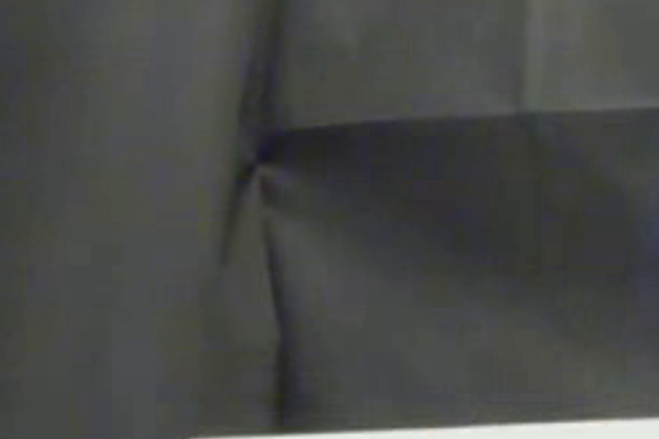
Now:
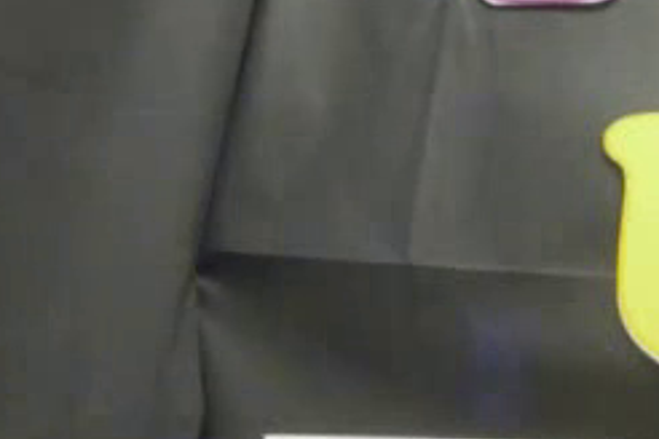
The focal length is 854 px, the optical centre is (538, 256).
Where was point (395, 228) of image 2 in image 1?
[504, 68]
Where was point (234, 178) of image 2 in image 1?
[294, 35]
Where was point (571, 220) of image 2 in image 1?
out of view
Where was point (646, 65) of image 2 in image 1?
out of view
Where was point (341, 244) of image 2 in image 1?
[442, 105]
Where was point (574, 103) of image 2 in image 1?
out of view
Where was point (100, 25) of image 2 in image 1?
out of view
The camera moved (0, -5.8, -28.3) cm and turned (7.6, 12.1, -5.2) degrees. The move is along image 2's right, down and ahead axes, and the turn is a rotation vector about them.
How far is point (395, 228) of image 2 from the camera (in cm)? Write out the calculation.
In image 1: (504, 68)
Lens distortion: too large to triangulate
Estimated depth ≈ 106.2 cm
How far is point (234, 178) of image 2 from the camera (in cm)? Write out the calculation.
In image 1: (294, 35)
Lens distortion: too large to triangulate
Estimated depth ≈ 111.5 cm
